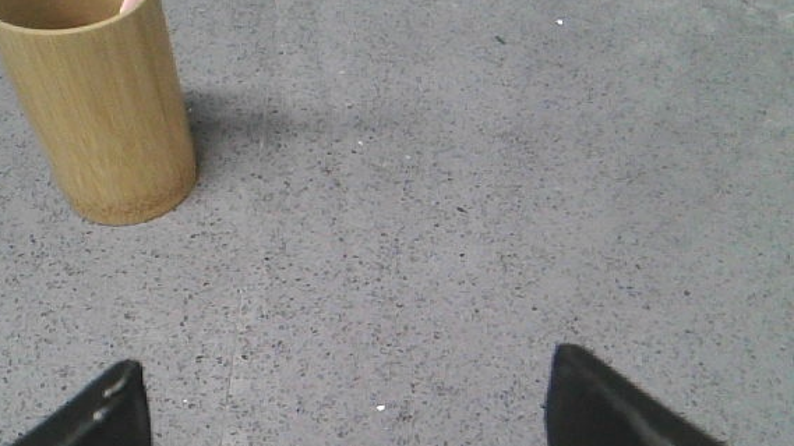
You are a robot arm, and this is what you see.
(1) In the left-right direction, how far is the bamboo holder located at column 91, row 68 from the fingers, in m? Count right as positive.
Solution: -0.113
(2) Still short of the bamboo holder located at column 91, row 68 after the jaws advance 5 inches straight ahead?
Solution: Yes.
